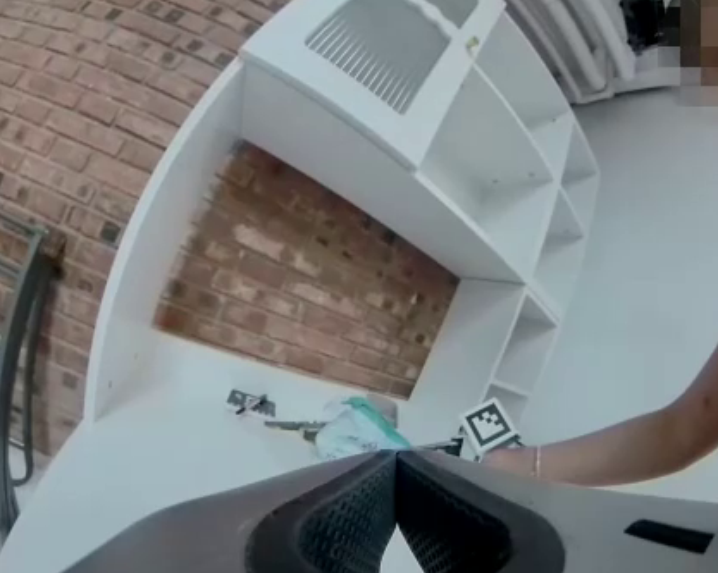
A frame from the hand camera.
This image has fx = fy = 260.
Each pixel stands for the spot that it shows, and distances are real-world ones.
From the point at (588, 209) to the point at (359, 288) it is 86.8 centimetres.
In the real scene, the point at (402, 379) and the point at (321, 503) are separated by 80.7 centimetres, point to point.
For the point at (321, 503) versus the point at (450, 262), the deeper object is the point at (450, 262).
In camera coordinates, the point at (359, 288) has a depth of 73.1 centimetres.
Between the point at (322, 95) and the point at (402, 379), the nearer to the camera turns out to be the point at (322, 95).
